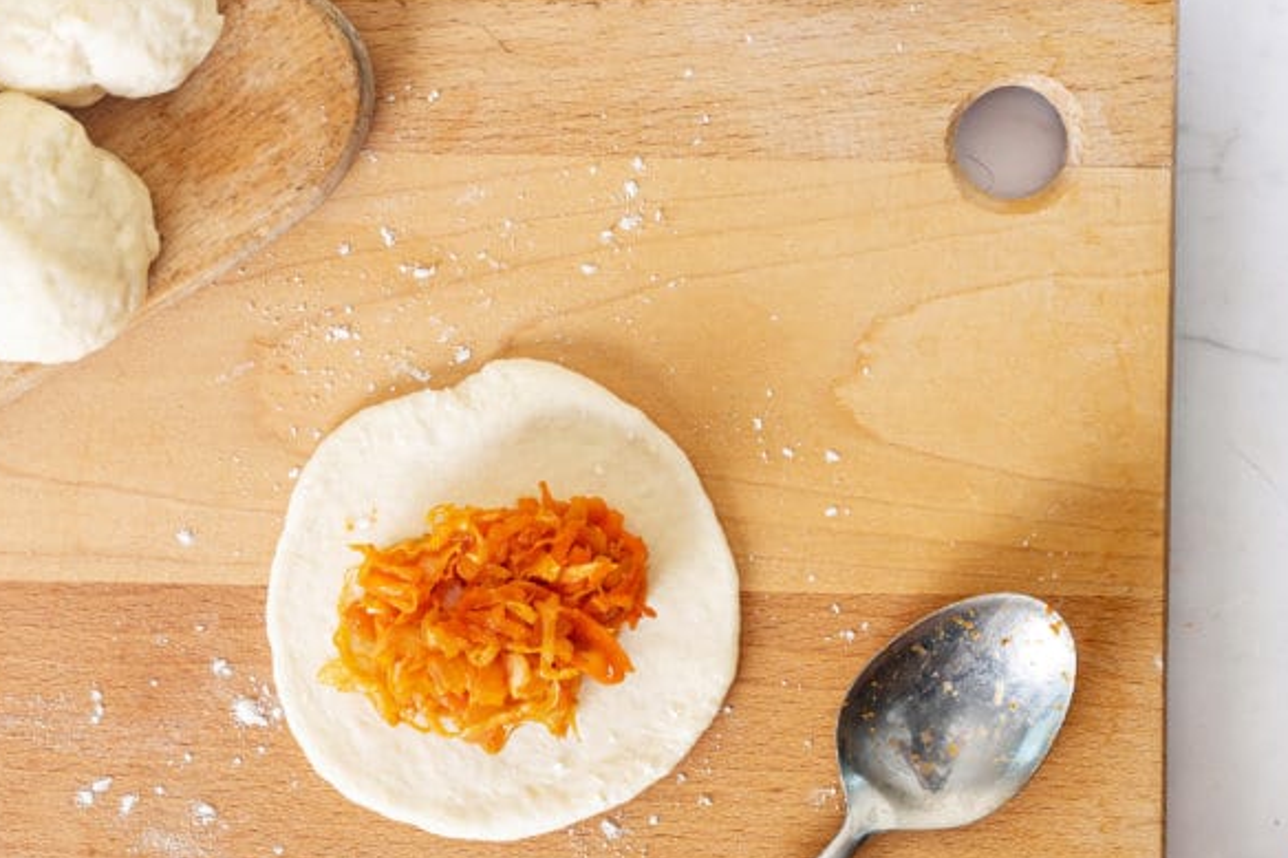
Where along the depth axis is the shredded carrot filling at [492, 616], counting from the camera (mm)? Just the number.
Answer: 479
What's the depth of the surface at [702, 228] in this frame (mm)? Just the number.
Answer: 526
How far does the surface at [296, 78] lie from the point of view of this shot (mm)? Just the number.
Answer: 512
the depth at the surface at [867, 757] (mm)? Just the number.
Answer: 516
